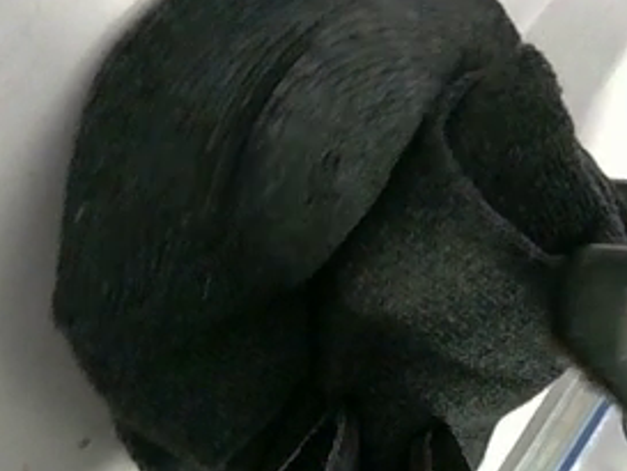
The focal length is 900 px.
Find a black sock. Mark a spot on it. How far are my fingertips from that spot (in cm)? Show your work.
Where the fingertips would meet: pixel (392, 427), depth ~ 14.9 cm
Black sock: pixel (274, 178), depth ~ 10.7 cm
Forward = object depth - fingertip depth = 10.7 - 14.9 = -4.2 cm
Right of the fingertips ~ -1.2 cm
Down from the fingertips ~ -3.5 cm
Total distance = sqrt(forward**2 + right**2 + down**2) = sqrt((-4.2)**2 + (-1.2)**2 + (-3.5)**2) = 5.6 cm
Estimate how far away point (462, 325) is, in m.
0.127
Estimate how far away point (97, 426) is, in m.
0.124
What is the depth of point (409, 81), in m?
0.118
